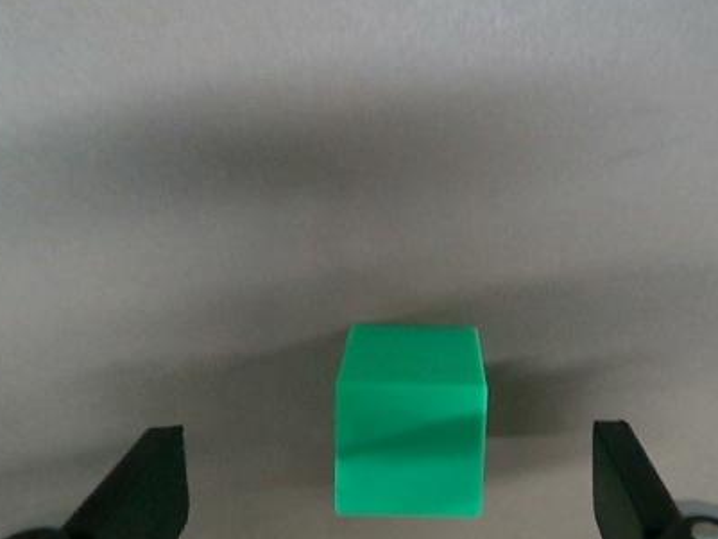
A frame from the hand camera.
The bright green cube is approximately 0.032 m in width.
